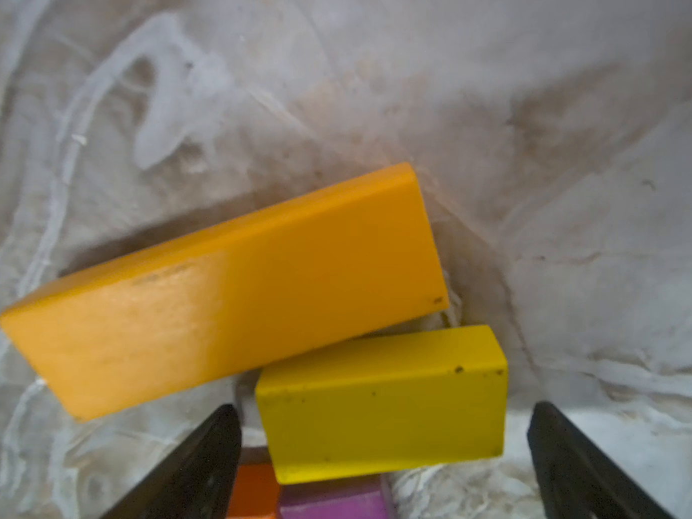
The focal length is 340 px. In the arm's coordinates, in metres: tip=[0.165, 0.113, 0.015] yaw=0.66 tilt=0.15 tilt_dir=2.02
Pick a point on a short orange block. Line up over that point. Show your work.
Short orange block: at (250, 497)
Spot straight below the gripper: (389, 421)
Gap right in the image ~ -0.040 m
Gap up in the image ~ -0.021 m
Image right, in the arm's axes = (cos(yaw), sin(yaw)) = (cos(0.66), sin(0.66)) = (0.790, 0.613)
Image up, in the arm's axes = (-sin(yaw), cos(yaw)) = (-0.613, 0.790)
Move = gap right * image right + gap up * image up = -0.040 * (0.790, 0.613) + (-0.021) * (-0.613, 0.790) = (-0.019, -0.041) m
Goal = tip + move = (0.165, 0.113) + (-0.019, -0.041) = (0.146, 0.072) m
Distance to move = sqrt((-0.019)**2 + (-0.041)**2) = 0.045 m
Lined up before the move (within 0.02 m)? 0.045 >= 0.02, so no
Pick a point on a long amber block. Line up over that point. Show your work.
Long amber block: at (224, 291)
Spot straight below the gripper: (389, 421)
Gap right in the image ~ -0.034 m
Gap up in the image ~ 0.044 m
Image right, in the arm's axes = (cos(yaw), sin(yaw)) = (cos(0.66), sin(0.66)) = (0.790, 0.613)
Image up, in the arm's axes = (-sin(yaw), cos(yaw)) = (-0.613, 0.790)
Move = gap right * image right + gap up * image up = -0.034 * (0.790, 0.613) + 0.044 * (-0.613, 0.790) = (-0.054, 0.014) m
Goal = tip + move = (0.165, 0.113) + (-0.054, 0.014) = (0.111, 0.127) m
Distance to move = sqrt((-0.054)**2 + 0.014**2) = 0.056 m
Lined up before the move (within 0.02 m)? 0.056 >= 0.02, so no
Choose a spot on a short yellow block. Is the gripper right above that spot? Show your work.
Short yellow block: at (381, 404)
Spot straight below the gripper: (389, 421)
Gap right in the image ~ -0.003 m
Gap up in the image ~ 0.012 m
Image right, in the arm's axes = (cos(yaw), sin(yaw)) = (cos(0.66), sin(0.66)) = (0.790, 0.613)
Image up, in the arm's axes = (-sin(yaw), cos(yaw)) = (-0.613, 0.790)
Move = gap right * image right + gap up * image up = -0.003 * (0.790, 0.613) + 0.012 * (-0.613, 0.790) = (-0.010, 0.008) m
Goal = tip + move = (0.165, 0.113) + (-0.010, 0.008) = (0.155, 0.121) m
Distance to move = sqrt((-0.010)**2 + 0.008**2) = 0.013 m
Lined up (within 0.02 m)? 0.013 < 0.02, so yes
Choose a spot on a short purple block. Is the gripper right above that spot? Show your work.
Short purple block: at (334, 508)
Spot straight below the gripper: (389, 421)
Gap right in the image ~ -0.016 m
Gap up in the image ~ -0.022 m
Image right, in the arm's axes = (cos(yaw), sin(yaw)) = (cos(0.66), sin(0.66)) = (0.790, 0.613)
Image up, in the arm's axes = (-sin(yaw), cos(yaw)) = (-0.613, 0.790)
Move = gap right * image right + gap up * image up = -0.016 * (0.790, 0.613) + (-0.022) * (-0.613, 0.790) = (0.001, -0.027) m
Goal = tip + move = (0.165, 0.113) + (0.001, -0.027) = (0.166, 0.086) m
Distance to move = sqrt(0.001**2 + (-0.027)**2) = 0.027 m
Lined up (within 0.02 m)? 0.027 >= 0.02, so no
